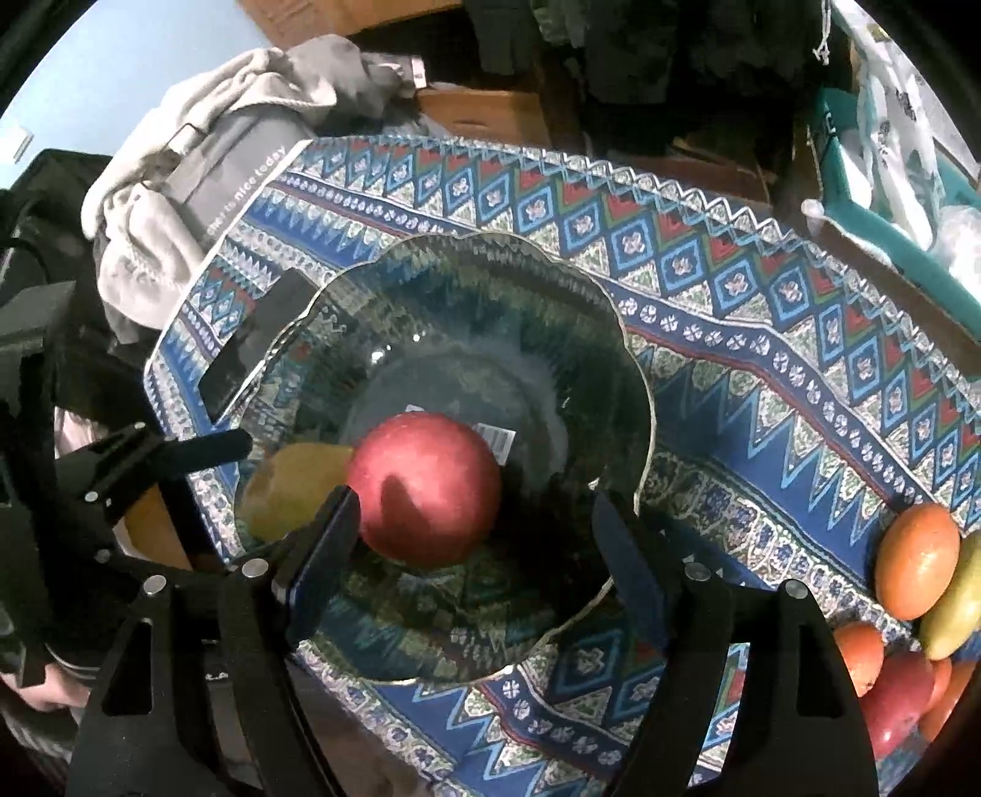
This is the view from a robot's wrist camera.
1. Tell me: the yellow fruit seen at x=287, y=488 or the dark red apple seen at x=423, y=474, which is nearer the camera?
dark red apple
2. How wide should I open the fingers to get around the dark red apple seen at x=423, y=474, in cm? Digits only.
6.5
